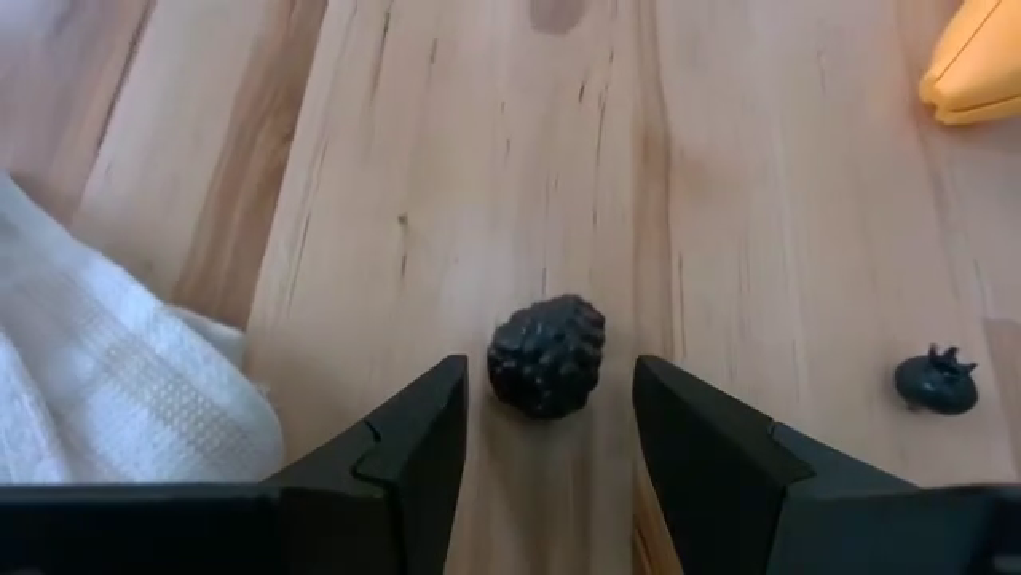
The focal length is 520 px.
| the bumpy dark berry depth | 10 centimetres |
